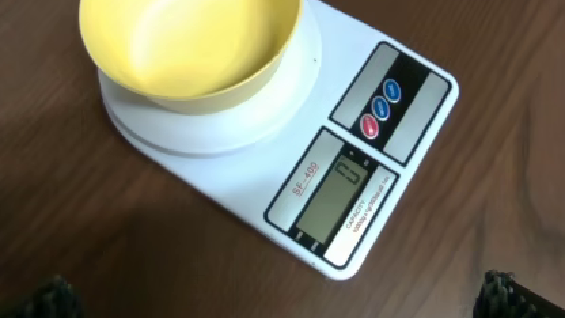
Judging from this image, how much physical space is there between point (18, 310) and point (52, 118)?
256 mm

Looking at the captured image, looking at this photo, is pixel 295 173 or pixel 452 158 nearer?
pixel 295 173

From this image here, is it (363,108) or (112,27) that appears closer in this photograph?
(112,27)

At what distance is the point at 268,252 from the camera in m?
0.268

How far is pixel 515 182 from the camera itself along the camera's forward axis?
0.907 feet

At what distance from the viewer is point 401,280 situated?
0.260m

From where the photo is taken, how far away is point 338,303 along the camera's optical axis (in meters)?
0.257

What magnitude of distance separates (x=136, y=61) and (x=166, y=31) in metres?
0.028

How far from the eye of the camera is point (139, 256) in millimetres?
270

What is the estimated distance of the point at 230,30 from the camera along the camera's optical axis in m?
0.271

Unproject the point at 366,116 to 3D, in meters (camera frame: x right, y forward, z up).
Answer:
(0.052, 0.274, 0.027)

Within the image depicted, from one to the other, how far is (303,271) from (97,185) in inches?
5.66

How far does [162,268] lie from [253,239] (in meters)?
0.057

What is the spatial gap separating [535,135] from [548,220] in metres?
0.056

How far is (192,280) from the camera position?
0.264 metres

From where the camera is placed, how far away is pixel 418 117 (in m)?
0.276

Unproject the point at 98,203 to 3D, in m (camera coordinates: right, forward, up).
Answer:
(-0.118, 0.283, -0.028)

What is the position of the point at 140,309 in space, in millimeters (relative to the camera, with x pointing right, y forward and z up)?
(-83, 260, -88)

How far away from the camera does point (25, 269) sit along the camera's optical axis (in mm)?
270

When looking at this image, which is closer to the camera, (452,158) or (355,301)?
(355,301)

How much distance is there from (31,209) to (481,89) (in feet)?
1.009
